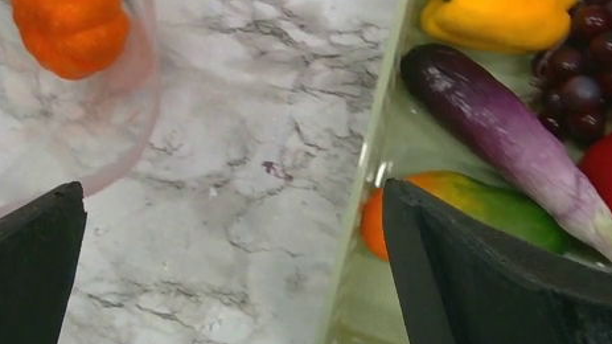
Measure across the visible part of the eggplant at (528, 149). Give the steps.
Physical size ≈ 3.5 cm
Edge pixels: (505, 178), (546, 129)
Size in pixels = sqrt((546 - 505)^2 + (178 - 129)^2) = 64 px
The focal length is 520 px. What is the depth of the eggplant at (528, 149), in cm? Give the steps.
Depth = focal length * physical size / size in pixels = 520 * 3.5 / 64 = 28.4 cm
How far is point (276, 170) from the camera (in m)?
0.380
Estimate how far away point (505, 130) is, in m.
0.295
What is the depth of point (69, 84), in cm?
42.7
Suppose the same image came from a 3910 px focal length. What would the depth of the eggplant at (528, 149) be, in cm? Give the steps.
Depth = focal length * physical size / size in pixels = 3910 * 3.5 / 64 = 213.8 cm
